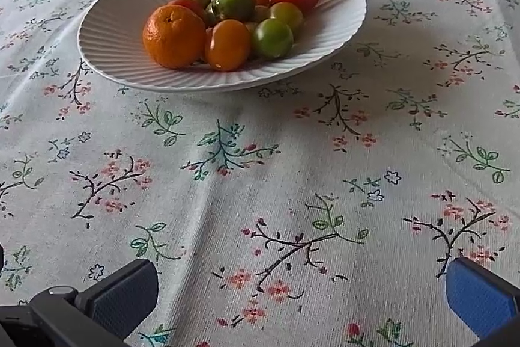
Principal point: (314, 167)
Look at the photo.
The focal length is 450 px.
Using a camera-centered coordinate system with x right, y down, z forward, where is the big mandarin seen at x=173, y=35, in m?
-0.078, -0.075, 0.258
